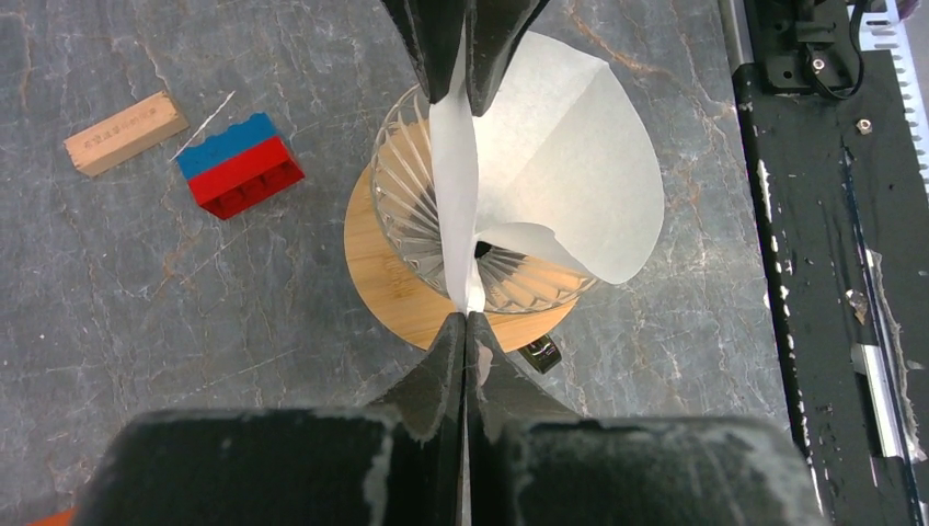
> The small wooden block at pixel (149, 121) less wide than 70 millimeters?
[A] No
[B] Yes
B
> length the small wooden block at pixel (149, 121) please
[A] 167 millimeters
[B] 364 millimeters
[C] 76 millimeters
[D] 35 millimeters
C
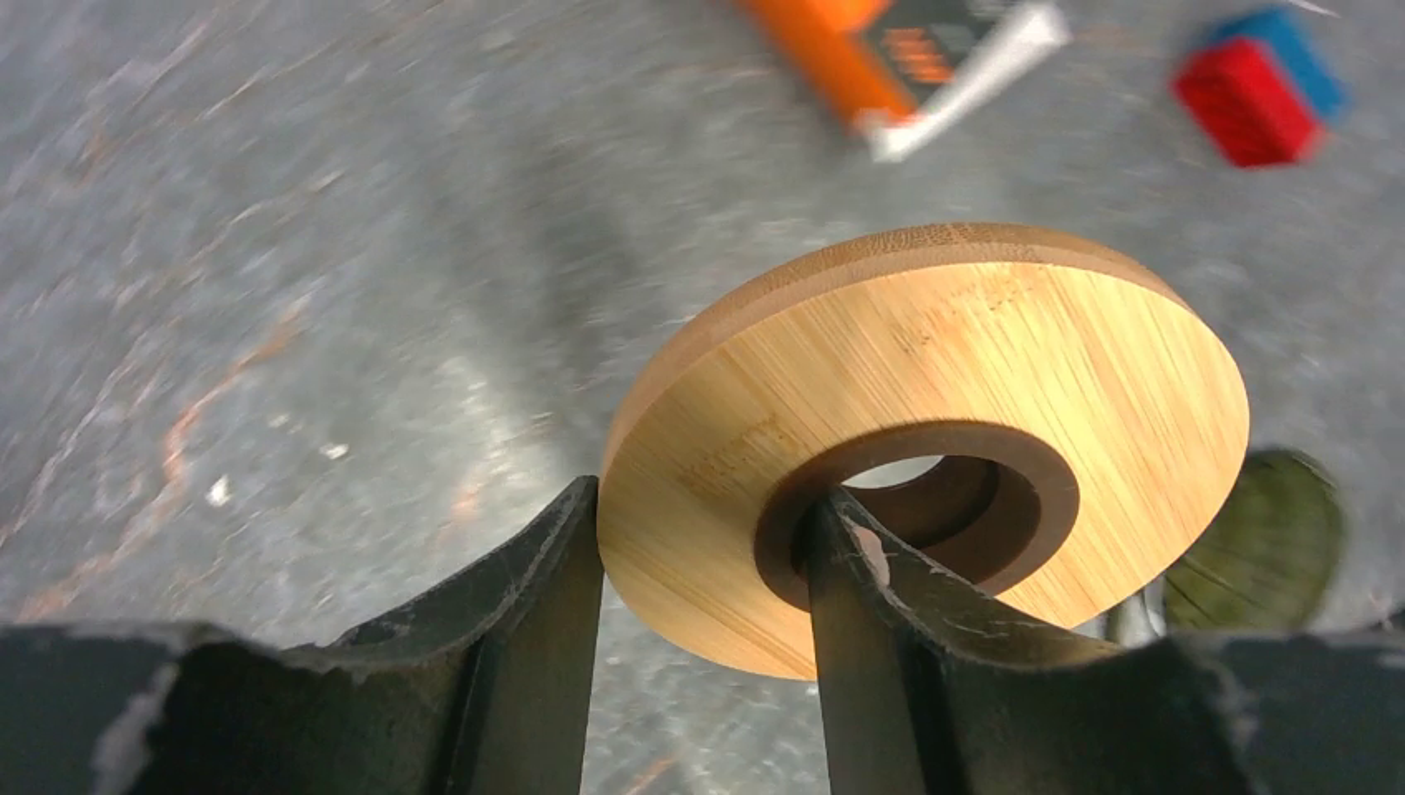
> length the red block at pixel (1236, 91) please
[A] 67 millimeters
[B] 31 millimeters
A
